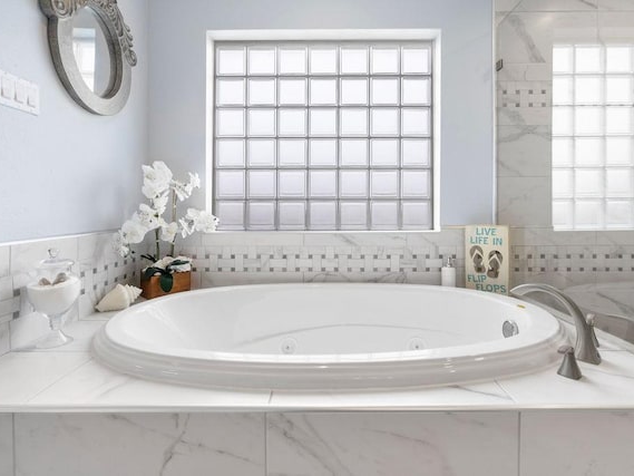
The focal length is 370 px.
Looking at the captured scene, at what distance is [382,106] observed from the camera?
2263 millimetres

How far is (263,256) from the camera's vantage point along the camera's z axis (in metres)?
2.06

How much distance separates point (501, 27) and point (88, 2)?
188cm

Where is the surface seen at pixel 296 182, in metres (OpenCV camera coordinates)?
(-0.13, -0.35, 2.32)

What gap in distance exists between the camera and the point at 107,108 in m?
1.68

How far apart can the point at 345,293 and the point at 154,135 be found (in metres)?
1.42

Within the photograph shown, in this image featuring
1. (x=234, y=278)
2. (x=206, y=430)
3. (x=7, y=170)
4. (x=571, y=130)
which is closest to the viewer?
(x=206, y=430)

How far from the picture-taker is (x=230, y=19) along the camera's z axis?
6.85 feet

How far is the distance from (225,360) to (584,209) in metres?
1.49

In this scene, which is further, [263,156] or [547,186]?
[263,156]

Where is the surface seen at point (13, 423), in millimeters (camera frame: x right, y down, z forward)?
(-648, 396, 792)

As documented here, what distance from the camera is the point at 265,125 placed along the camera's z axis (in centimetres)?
231

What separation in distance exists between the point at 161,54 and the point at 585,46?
2.07 m

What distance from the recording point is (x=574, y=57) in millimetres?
1441

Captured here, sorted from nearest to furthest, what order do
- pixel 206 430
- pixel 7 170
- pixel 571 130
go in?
1. pixel 206 430
2. pixel 7 170
3. pixel 571 130

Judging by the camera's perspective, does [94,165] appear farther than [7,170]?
Yes

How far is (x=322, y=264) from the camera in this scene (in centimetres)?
205

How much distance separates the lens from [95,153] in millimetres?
1653

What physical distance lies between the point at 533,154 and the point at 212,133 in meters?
1.78

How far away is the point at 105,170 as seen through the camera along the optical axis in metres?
1.73

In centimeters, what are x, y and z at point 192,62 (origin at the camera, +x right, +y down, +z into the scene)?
(-71, -100, 210)

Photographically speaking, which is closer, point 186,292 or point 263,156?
point 186,292

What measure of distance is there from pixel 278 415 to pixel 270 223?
5.35 feet
